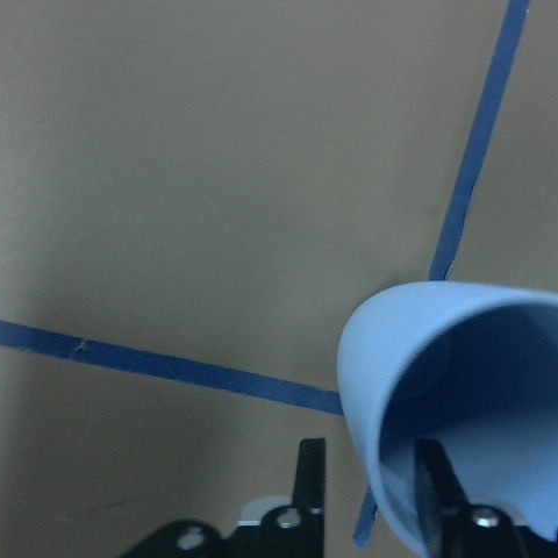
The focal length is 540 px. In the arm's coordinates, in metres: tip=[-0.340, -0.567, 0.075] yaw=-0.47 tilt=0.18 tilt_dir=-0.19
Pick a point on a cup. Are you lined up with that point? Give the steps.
Cup: pixel (527, 384)
Going straight down, the gripper lands at: (369, 474)
Error right in the image ~ 0.069 m
Error up in the image ~ 0.014 m
Image right, in the arm's axes = (cos(yaw), sin(yaw)) = (cos(-0.47), sin(-0.47)) = (0.892, -0.453)
Image up, in the arm's axes = (-sin(yaw), cos(yaw)) = (0.453, 0.892)
Move = error right * image right + error up * image up = 0.069 * (0.892, -0.453) + 0.014 * (0.453, 0.892) = (0.068, -0.019) m
Goal = tip + move = (-0.340, -0.567) + (0.068, -0.019) = (-0.272, -0.586) m
Distance to move = sqrt(0.068**2 + (-0.019)**2) = 0.071 m
Lined up (within 0.02 m)? 0.071 >= 0.02, so no
